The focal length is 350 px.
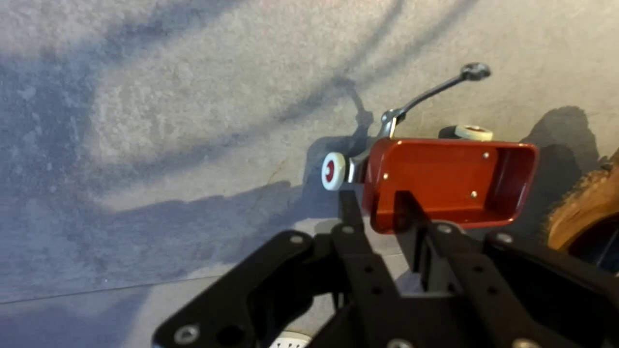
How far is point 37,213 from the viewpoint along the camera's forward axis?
0.545 feet

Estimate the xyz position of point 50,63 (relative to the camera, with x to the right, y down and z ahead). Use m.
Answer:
(-0.107, -0.046, 0.146)

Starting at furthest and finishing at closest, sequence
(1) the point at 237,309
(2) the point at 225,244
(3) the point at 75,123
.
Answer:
(2) the point at 225,244
(3) the point at 75,123
(1) the point at 237,309

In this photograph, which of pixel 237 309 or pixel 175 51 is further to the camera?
pixel 175 51

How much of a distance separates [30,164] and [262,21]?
4.78 inches

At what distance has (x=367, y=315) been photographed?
7.8 cm

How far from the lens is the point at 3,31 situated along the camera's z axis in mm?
138

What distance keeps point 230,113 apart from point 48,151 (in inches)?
3.20

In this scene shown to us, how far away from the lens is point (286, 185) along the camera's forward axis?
0.654 ft

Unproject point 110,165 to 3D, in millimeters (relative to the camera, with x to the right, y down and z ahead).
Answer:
(-95, -5, 168)

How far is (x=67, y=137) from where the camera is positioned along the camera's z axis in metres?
0.158

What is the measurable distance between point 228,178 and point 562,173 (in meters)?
0.246

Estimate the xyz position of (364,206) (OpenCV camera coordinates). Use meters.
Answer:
(0.026, 0.015, 0.176)

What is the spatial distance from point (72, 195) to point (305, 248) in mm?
123

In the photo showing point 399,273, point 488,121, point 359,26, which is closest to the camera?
point 359,26

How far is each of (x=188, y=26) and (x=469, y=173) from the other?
154 mm

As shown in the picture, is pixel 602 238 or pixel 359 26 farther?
pixel 602 238

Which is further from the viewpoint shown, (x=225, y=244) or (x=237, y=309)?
(x=225, y=244)

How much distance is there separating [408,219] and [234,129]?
9.5 centimetres

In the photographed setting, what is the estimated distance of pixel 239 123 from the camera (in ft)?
0.586

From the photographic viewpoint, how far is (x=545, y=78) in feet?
0.750

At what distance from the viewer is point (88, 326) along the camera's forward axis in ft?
0.641

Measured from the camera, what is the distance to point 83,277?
0.184m
